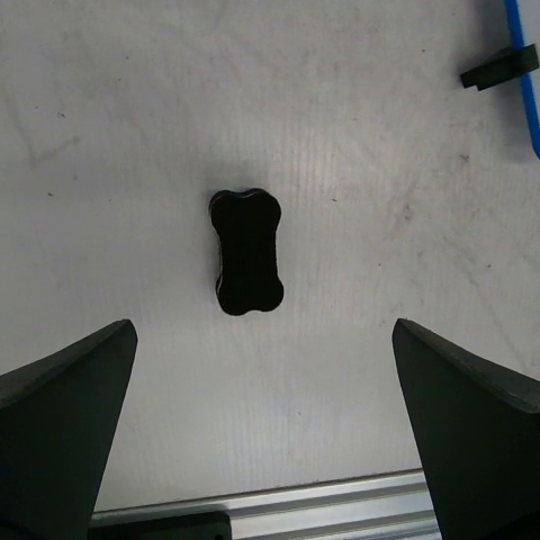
The distance between the camera and the small black bone-shaped foam eraser comes out to 23.9 cm.
The lateral correction needed for the small black bone-shaped foam eraser is to the left.
